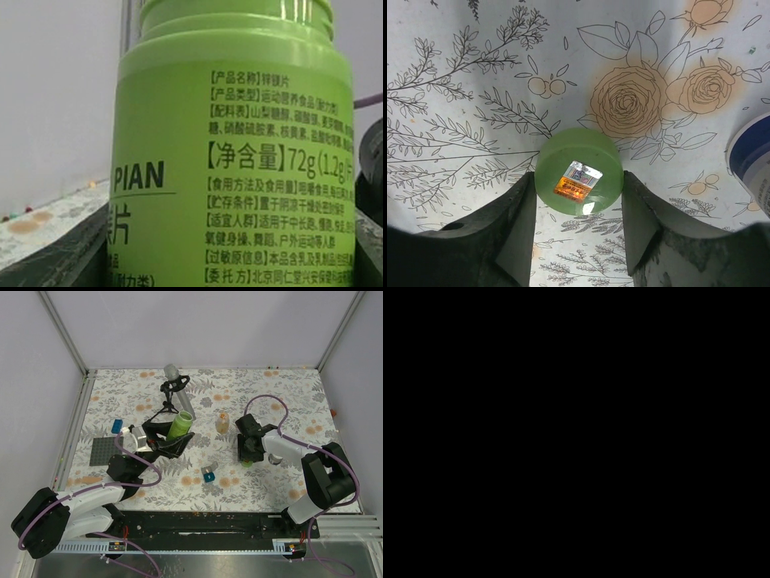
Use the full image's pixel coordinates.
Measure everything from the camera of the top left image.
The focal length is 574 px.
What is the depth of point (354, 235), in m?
0.11
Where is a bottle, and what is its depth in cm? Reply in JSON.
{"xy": [237, 215], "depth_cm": 9.4}
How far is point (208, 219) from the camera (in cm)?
9.4
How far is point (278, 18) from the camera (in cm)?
10.6
